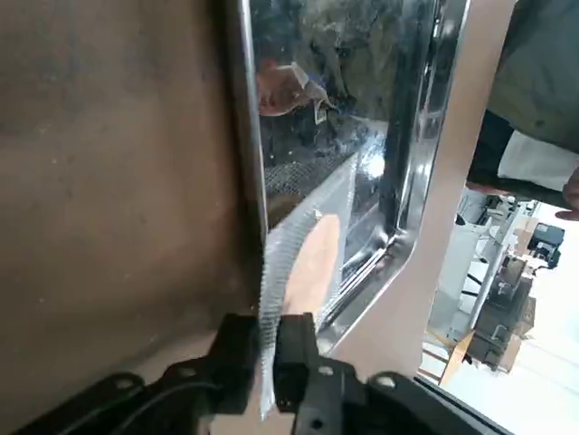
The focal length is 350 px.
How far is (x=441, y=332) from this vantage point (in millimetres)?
2666

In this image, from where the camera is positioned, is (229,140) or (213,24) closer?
(213,24)

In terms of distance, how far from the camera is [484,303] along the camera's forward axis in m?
2.404

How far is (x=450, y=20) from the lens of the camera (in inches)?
9.30

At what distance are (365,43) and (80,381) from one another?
0.210 m

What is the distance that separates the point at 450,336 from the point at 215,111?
2.918 metres

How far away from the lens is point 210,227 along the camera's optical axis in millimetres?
155

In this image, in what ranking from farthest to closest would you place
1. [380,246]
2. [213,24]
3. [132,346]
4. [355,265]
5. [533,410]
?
1. [533,410]
2. [380,246]
3. [355,265]
4. [132,346]
5. [213,24]

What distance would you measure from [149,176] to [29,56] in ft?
0.155

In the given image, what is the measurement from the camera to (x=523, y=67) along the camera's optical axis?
1.794 ft

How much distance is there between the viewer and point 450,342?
101.27 inches

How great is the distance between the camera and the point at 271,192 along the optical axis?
17.6 cm

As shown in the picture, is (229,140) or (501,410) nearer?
(229,140)

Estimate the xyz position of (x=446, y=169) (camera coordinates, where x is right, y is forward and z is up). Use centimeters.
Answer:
(18.6, 42.2, 6.3)

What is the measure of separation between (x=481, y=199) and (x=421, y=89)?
4.532m

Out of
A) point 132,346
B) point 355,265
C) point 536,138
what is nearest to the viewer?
point 132,346

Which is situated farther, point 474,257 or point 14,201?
point 474,257

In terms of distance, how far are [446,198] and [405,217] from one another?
0.582 feet

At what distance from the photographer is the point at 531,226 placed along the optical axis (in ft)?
7.077

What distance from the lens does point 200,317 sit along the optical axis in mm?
171

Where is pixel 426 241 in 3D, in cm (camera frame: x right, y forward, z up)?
(18.1, 47.0, -2.7)

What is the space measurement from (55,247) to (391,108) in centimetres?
21.8

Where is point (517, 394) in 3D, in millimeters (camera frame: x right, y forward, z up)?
(2311, 3565, -1782)
